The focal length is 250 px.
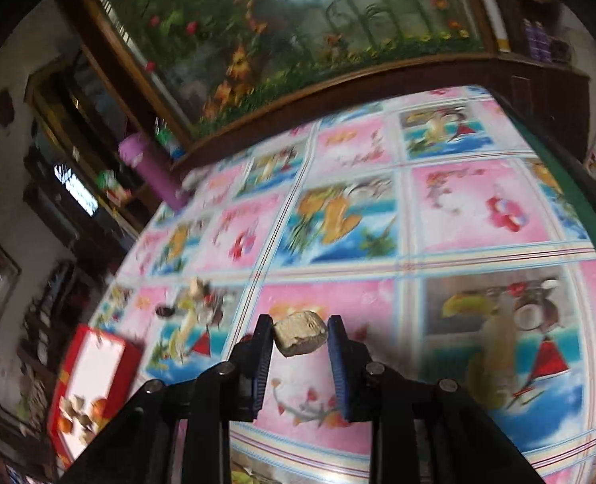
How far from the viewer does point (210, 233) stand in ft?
1.190

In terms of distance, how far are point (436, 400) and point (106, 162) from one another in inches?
96.42

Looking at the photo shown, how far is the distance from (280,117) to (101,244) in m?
3.318

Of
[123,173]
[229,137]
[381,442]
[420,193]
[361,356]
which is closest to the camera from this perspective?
[381,442]

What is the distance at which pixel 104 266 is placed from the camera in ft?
9.764

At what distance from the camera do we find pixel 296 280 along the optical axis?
0.219 meters

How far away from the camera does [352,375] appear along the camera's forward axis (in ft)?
0.244

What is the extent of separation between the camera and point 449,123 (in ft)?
0.887

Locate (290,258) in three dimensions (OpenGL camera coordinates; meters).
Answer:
(-0.008, -0.016, -0.242)

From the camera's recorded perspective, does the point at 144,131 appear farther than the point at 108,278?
No

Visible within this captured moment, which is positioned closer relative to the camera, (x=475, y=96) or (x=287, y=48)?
(x=475, y=96)

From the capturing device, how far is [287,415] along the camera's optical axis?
13.7 cm

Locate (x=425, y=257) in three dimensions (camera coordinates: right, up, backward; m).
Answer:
(0.099, -0.011, -0.173)

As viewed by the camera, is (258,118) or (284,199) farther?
(258,118)

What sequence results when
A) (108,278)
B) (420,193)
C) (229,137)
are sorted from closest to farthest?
(420,193), (229,137), (108,278)

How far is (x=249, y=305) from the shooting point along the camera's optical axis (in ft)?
0.737

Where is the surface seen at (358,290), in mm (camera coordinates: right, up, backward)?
(47, -37, -183)

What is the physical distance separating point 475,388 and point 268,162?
1.453 ft

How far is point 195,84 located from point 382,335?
1.506 meters

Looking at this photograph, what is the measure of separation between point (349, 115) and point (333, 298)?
34.9cm

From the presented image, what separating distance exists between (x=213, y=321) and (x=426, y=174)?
0.275 meters

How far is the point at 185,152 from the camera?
4.480ft

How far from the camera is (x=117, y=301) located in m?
0.392
